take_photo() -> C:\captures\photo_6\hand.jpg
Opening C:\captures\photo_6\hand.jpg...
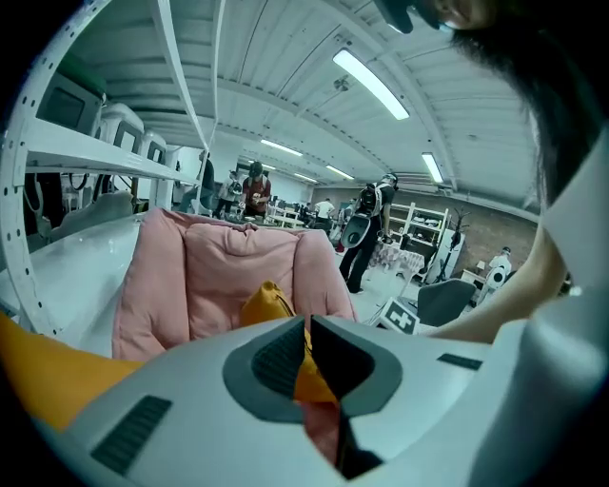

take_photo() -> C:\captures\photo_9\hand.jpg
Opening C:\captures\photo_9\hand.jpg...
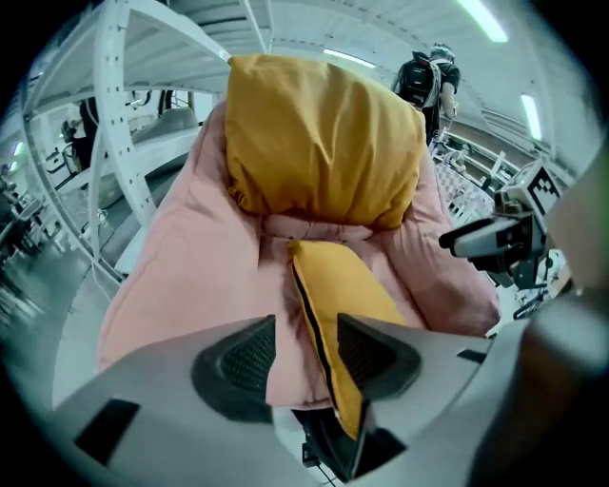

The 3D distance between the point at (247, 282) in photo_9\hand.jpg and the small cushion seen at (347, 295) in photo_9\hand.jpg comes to 162 millimetres.
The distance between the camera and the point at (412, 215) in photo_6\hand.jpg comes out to 3546 millimetres.
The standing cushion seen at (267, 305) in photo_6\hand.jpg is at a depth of 319 millimetres.
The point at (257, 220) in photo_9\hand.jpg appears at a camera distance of 312 millimetres.
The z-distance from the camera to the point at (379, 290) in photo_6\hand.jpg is 2112 millimetres.
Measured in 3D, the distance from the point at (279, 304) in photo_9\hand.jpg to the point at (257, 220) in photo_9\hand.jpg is 188 millimetres.
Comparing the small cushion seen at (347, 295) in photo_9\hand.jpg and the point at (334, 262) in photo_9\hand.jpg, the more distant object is the point at (334, 262) in photo_9\hand.jpg.
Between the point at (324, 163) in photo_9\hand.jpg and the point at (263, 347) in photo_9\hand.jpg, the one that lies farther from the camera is the point at (324, 163) in photo_9\hand.jpg.
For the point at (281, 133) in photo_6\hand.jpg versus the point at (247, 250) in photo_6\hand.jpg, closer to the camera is the point at (247, 250) in photo_6\hand.jpg.
